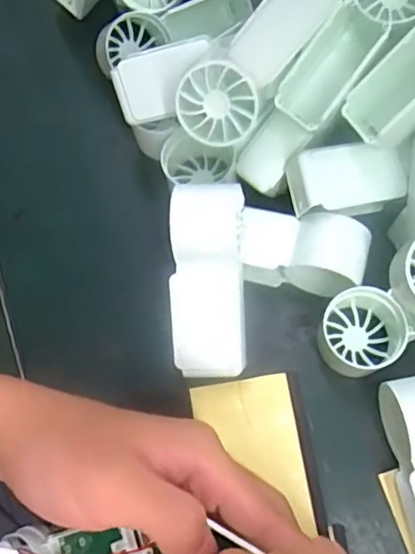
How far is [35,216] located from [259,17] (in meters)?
0.176

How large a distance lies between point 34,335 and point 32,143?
4.84 inches

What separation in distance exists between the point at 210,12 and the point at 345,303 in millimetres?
189

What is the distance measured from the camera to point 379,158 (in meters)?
0.303

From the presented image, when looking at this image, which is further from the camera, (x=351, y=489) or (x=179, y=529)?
(x=351, y=489)

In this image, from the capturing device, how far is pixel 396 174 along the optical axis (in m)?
0.310

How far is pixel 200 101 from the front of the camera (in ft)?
0.917

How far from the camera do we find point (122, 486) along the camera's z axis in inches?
8.58

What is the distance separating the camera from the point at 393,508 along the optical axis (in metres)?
0.286

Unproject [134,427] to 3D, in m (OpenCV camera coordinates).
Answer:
(-0.030, 0.062, 0.246)

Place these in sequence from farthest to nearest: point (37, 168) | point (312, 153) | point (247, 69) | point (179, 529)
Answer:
point (37, 168) → point (312, 153) → point (247, 69) → point (179, 529)

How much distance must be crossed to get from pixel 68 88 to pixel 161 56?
101mm

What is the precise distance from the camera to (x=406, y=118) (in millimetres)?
280

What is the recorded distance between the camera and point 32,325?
1.099 feet

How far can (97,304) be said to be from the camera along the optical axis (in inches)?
13.15

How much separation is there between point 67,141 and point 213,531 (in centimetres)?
24.7

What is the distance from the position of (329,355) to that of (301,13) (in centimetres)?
16.7

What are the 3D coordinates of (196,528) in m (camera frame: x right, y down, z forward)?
(-0.004, 0.094, 0.222)

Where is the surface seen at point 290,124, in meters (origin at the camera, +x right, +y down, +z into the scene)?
(0.044, -0.080, 0.313)

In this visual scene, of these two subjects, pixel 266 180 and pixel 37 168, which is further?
pixel 37 168

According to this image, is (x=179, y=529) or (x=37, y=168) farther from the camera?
(x=37, y=168)

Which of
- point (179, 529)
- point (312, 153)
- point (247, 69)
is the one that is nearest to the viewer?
point (179, 529)

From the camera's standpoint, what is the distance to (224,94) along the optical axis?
0.276 m
